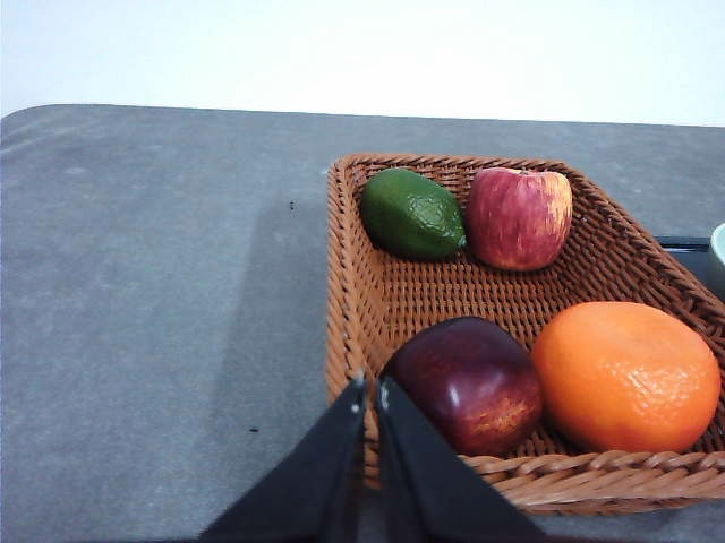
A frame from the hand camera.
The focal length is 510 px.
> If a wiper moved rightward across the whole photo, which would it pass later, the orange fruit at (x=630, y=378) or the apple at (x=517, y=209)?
The orange fruit.
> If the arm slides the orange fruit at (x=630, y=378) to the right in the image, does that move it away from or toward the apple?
Away from.
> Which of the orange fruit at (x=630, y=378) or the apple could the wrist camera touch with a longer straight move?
The apple.
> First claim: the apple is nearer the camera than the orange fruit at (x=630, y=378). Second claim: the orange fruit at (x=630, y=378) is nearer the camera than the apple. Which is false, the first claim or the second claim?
The first claim.
